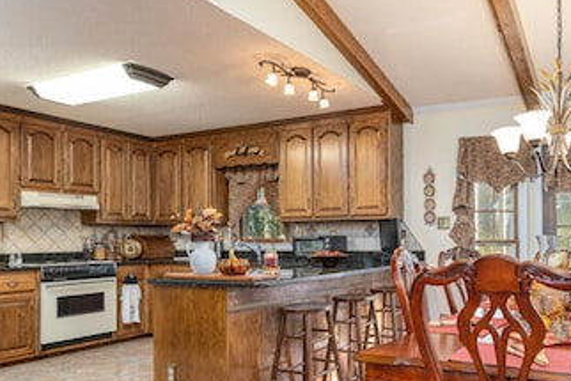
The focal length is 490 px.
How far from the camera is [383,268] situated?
4105 mm

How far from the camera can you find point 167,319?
311 centimetres

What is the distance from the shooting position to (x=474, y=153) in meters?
4.35

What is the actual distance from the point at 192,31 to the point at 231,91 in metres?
1.14

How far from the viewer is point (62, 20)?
3.26 meters

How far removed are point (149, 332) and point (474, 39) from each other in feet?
15.1

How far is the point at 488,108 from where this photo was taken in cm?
442

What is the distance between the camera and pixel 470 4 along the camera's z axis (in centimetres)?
328

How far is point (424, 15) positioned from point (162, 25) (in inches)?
67.0

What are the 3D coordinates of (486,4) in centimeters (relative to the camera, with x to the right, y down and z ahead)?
(136, -125, 324)

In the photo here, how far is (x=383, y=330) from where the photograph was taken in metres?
3.95

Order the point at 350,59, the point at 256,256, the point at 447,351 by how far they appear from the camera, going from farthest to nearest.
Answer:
the point at 256,256 > the point at 350,59 > the point at 447,351

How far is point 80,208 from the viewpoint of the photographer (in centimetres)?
579

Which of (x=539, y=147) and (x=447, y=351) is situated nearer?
(x=447, y=351)

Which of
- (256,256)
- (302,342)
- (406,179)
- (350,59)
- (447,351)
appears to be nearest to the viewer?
(447,351)

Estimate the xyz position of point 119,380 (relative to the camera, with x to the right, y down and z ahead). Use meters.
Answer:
(-1.26, 1.51, 4.12)

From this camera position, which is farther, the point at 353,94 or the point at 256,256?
the point at 256,256

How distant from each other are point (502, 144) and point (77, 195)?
4628 mm

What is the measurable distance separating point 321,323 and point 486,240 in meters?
1.88

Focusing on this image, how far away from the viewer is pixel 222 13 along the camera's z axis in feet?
9.90

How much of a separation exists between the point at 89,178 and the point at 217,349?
3.56m

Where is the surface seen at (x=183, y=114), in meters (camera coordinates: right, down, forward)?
(-0.92, -0.71, 5.23)
